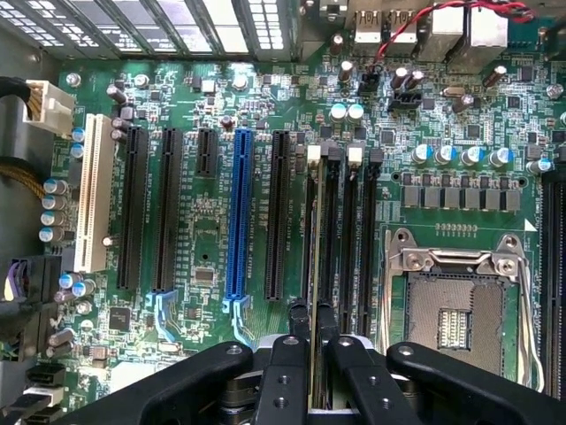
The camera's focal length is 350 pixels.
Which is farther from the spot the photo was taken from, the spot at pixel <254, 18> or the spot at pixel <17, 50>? spot at pixel <17, 50>
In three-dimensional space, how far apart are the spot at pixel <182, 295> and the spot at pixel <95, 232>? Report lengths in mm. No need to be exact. 57
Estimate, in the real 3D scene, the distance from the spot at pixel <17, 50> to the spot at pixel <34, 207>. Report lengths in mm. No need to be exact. 85
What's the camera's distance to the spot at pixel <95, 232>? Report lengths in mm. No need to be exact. 186
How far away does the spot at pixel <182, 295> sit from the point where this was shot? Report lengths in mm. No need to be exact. 193
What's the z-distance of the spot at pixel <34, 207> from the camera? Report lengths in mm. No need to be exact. 196
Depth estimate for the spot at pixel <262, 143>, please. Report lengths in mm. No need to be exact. 195
